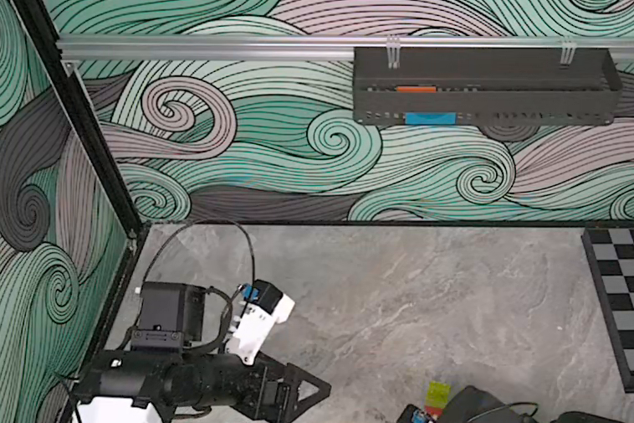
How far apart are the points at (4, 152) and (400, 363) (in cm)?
67.5
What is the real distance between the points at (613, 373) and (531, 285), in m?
0.216
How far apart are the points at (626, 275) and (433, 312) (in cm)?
35.4
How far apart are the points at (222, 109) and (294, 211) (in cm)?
25.0
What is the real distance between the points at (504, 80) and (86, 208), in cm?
77.5
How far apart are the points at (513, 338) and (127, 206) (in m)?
0.794
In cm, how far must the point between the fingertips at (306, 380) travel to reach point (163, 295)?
22.6
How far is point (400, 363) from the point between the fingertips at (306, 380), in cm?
29.6
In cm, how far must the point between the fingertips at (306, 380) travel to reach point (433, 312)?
39.7
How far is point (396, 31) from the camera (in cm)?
96.6
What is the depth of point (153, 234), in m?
1.221
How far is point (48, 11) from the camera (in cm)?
93.6
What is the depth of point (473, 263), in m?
1.173
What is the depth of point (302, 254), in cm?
120.1
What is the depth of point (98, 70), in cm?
101.9
